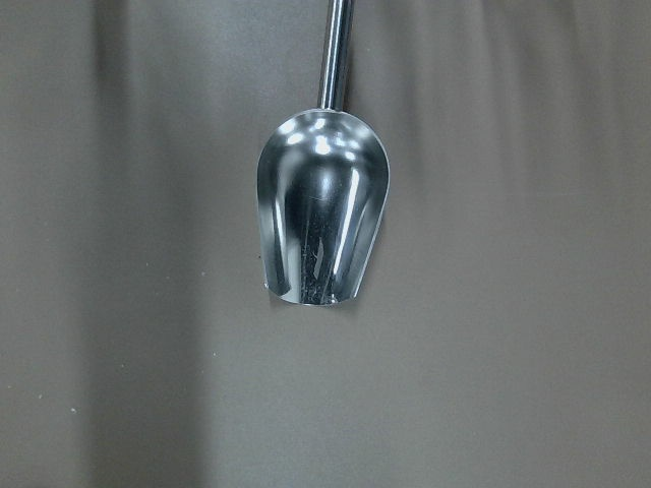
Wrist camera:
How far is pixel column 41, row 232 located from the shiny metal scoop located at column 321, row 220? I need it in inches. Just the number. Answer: 8.5
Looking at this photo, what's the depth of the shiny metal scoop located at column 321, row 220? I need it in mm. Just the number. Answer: 346
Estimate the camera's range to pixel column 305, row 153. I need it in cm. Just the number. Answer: 33.6
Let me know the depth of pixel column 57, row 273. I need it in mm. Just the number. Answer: 360
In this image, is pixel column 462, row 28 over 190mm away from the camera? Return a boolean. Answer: True
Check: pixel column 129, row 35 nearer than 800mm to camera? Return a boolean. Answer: True
